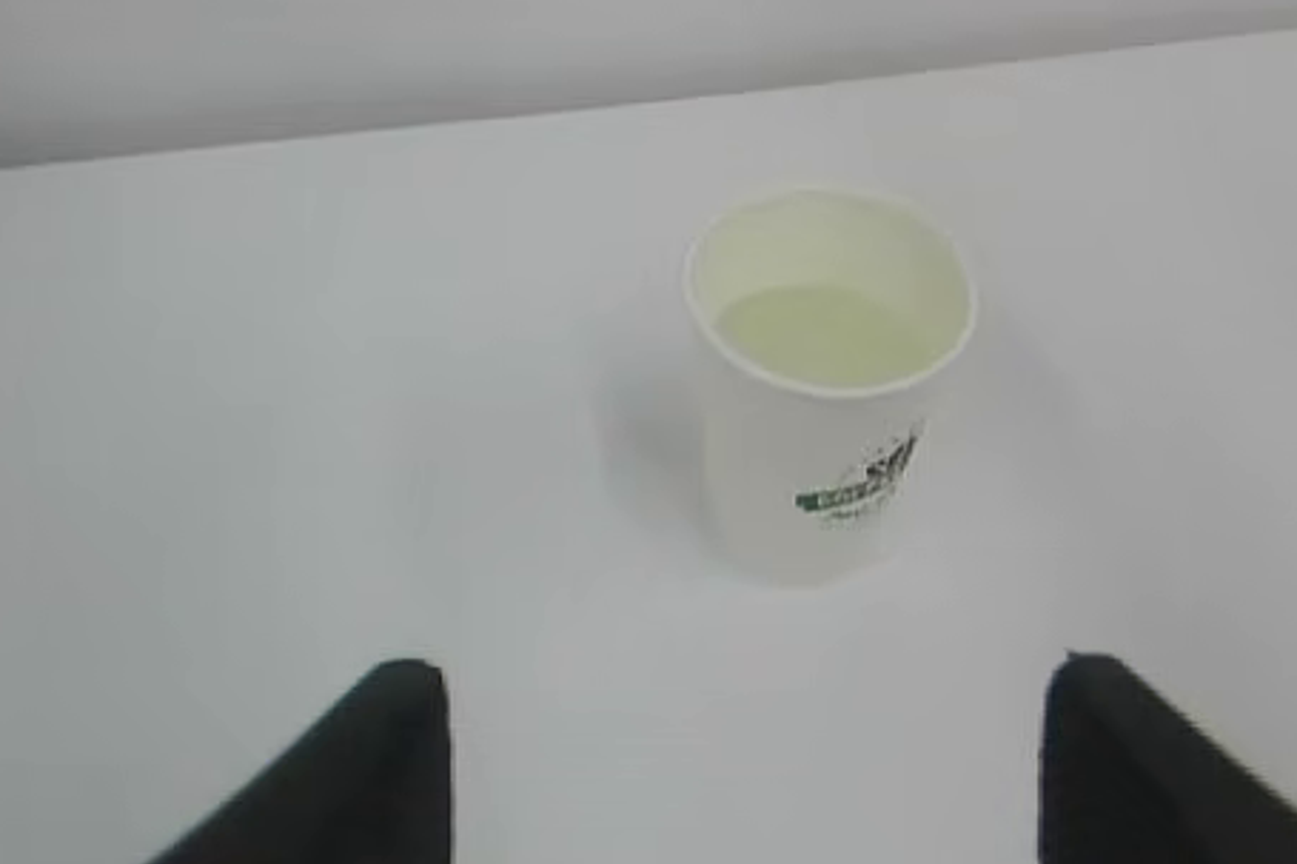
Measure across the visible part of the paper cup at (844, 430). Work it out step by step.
True size ≈ 12.2 cm
Opposite edges: (819, 190), (859, 565)
Size in pixels = √((859 − 819)² + (565 − 190)²) = 377 px
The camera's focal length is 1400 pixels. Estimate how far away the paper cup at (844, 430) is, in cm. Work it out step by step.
Depth = focal length × true size ÷ size in pixels = 1400 × 12.2 ÷ 377 = 45.3 cm
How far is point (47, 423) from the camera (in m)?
0.497
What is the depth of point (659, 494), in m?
0.486
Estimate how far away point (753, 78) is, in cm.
68.2
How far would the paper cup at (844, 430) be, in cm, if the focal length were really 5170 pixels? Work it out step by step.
Depth = focal length × true size ÷ size in pixels = 5170 × 12.2 ÷ 377 = 167.3 cm
